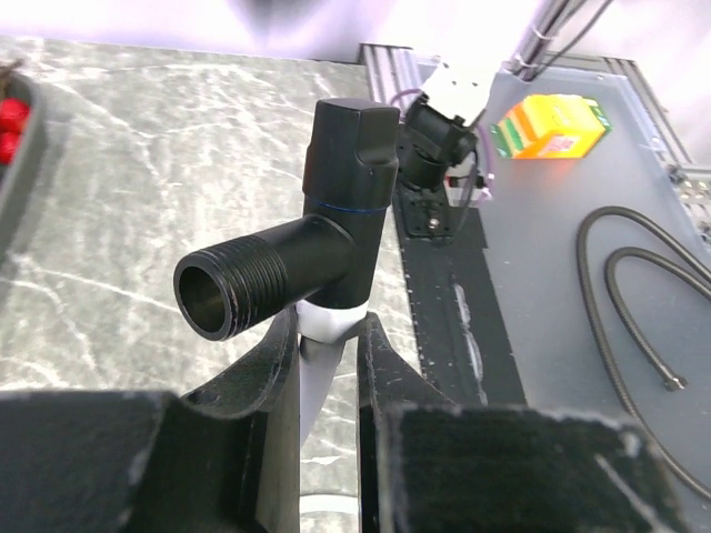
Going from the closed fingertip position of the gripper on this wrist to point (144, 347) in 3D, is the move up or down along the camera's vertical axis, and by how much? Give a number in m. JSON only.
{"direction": "down", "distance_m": 0.063}

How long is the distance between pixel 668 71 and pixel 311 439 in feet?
4.09

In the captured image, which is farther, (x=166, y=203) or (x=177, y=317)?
(x=166, y=203)

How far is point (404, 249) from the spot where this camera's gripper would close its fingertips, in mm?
423

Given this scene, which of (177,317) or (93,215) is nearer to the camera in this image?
(177,317)

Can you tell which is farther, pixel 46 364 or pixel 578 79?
pixel 578 79

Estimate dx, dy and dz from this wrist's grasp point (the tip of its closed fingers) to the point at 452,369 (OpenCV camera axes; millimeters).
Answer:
(119, 97, 350)

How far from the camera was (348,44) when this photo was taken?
74.5cm

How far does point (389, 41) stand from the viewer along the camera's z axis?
0.75m

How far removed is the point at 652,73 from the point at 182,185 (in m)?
1.03

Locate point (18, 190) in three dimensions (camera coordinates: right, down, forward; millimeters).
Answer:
(-363, -85, 465)

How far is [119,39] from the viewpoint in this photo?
0.68 m

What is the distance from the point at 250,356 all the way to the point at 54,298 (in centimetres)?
46.4

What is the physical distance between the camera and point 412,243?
57.0 cm

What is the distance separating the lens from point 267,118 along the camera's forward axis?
0.63 metres

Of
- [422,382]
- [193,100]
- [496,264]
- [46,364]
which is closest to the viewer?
[422,382]

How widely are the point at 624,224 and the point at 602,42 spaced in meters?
0.46

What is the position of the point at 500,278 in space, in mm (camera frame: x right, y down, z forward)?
(192, 12, 571)

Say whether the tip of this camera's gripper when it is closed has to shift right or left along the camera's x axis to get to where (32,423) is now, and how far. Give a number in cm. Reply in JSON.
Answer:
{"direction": "left", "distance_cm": 1.9}

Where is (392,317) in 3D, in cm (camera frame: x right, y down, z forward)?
(4.6, 5.7, 51.9)

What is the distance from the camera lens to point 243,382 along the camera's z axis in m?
0.08

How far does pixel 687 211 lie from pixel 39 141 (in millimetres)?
939

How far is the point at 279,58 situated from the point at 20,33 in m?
0.37

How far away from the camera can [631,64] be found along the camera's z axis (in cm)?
89.2

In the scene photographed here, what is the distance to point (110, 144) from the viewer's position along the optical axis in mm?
561

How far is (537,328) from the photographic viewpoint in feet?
1.79

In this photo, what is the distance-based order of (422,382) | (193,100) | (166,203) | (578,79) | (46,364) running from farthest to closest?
1. (578,79)
2. (193,100)
3. (166,203)
4. (46,364)
5. (422,382)
